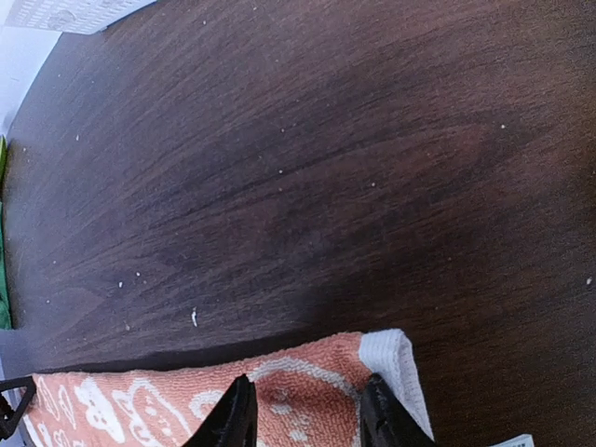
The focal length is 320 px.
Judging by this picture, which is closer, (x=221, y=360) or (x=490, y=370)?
(x=490, y=370)

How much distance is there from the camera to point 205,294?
131 millimetres

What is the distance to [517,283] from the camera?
78 millimetres

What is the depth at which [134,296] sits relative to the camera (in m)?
0.16

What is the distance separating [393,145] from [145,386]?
0.15 m

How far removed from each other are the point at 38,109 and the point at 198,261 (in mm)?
426

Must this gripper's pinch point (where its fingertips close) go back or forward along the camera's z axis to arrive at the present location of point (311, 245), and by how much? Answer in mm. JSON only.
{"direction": "forward", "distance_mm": 18}

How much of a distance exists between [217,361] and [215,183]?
3.07 inches

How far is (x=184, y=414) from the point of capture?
0.379 ft

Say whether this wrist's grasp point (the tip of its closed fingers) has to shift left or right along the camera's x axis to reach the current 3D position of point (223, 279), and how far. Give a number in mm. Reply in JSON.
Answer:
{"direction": "left", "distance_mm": 35}

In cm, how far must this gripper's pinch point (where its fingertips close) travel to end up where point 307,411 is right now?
0.7

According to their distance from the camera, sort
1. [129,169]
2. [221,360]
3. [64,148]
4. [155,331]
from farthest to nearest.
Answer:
[64,148] > [129,169] > [155,331] > [221,360]

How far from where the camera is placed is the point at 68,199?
21.5 cm

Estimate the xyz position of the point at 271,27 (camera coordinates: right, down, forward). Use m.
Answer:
(-0.015, -0.091, 0.129)

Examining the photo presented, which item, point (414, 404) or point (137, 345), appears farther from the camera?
point (137, 345)

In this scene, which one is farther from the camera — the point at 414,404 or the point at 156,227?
the point at 156,227

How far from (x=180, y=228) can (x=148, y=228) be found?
2.7 cm

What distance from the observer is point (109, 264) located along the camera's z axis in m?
0.17

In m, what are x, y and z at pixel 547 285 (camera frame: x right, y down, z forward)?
(0.073, 0.019, 0.073)

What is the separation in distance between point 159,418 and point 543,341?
16.7cm

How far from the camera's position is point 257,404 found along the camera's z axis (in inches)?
3.57

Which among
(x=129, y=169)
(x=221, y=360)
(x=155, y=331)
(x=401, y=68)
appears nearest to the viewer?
(x=401, y=68)

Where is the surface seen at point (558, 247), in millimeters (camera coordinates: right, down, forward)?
(76, 8, 72)

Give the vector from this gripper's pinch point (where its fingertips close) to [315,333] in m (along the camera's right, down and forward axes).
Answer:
(0.003, -0.015, 0.014)

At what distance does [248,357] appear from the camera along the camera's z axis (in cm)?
11.8

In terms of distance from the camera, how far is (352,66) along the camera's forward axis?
0.356 feet

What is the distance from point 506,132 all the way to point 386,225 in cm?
5.0
